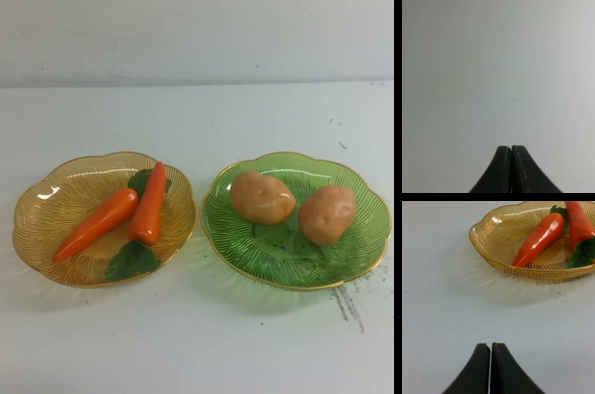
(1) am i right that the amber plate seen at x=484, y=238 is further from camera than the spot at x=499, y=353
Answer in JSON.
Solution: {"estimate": true}
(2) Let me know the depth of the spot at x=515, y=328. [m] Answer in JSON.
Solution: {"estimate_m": 0.291}
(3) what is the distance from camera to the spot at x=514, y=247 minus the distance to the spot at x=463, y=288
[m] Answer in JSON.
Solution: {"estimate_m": 0.070}
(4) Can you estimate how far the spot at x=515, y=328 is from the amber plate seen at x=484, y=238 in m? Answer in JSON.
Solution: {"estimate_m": 0.191}
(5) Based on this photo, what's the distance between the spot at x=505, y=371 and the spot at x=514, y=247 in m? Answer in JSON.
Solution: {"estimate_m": 0.358}
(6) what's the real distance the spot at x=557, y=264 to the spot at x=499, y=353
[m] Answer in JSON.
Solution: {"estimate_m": 0.302}
